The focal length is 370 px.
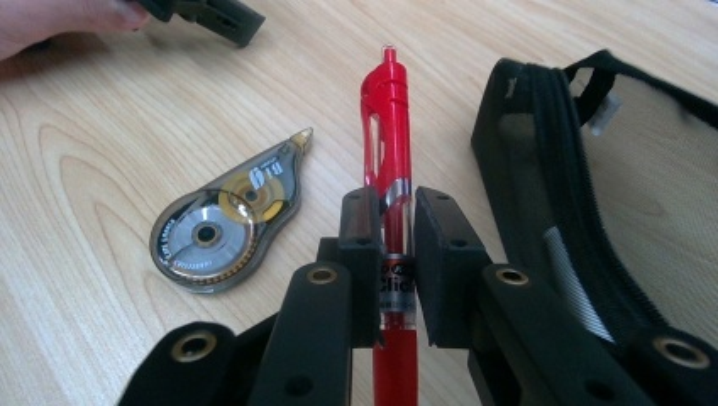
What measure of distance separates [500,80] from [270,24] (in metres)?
0.178

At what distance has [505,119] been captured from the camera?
0.161 m

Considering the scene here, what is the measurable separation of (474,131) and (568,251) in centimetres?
10.6

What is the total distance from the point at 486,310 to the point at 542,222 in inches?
2.81

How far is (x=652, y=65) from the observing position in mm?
274

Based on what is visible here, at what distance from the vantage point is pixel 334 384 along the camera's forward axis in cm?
4.8

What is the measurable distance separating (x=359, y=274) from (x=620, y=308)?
0.068 m

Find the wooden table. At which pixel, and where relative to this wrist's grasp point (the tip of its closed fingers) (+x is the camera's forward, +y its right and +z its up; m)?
[102,170], offset (0.082, -0.145, 0.024)

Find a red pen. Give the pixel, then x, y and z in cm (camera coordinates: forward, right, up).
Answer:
(385,153), at (12.6, 0.9, 1.7)

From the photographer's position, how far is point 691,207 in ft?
0.687

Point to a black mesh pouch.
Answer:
[593, 170]

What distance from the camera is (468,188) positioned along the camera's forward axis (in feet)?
0.672

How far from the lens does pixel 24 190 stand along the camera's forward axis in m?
0.185

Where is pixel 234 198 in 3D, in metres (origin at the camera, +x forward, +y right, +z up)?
(0.175, -0.059, 0.002)

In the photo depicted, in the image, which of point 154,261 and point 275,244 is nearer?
point 154,261

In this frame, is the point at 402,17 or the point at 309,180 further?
the point at 402,17

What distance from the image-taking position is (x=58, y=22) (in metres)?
0.196

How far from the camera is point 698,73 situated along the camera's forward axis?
0.272 metres

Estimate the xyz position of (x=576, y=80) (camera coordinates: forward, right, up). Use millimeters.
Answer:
(188, 112, 63)

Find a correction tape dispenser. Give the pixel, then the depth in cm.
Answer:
(227, 222), 17.0 cm

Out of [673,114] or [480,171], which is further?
[480,171]
